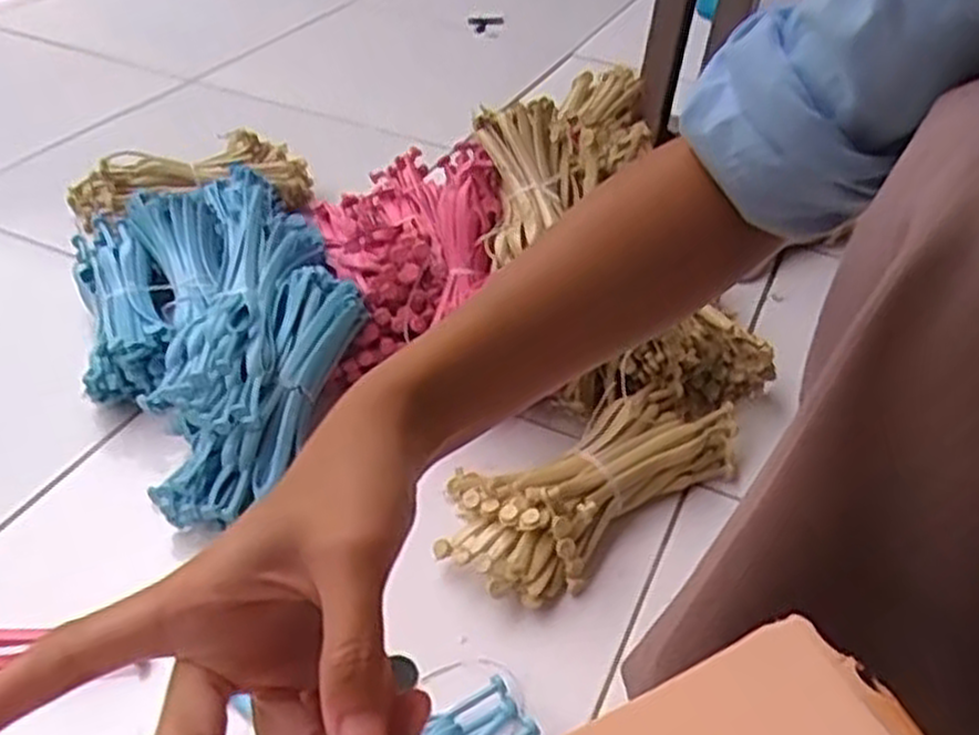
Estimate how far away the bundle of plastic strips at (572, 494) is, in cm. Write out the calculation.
Edges: (435, 557), (736, 422)
Actual size ≈ 23.4 cm
Size in the image = √((736 − 435)² + (557 − 422)²) = 330 px
Focal length ≈ 890 px
Depth = focal length × actual size ÷ size in the image = 890 × 23.4 ÷ 330 = 63.1 cm
